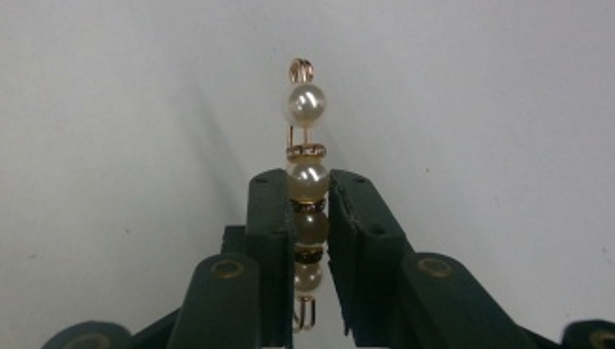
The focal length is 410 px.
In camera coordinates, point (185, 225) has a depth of 13 cm.
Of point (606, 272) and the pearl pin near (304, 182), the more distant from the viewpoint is point (606, 272).
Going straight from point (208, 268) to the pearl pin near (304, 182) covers 3 cm.
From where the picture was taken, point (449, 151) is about 17 cm away.
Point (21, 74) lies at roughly 12 cm from the camera.
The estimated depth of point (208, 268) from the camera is 7 cm.
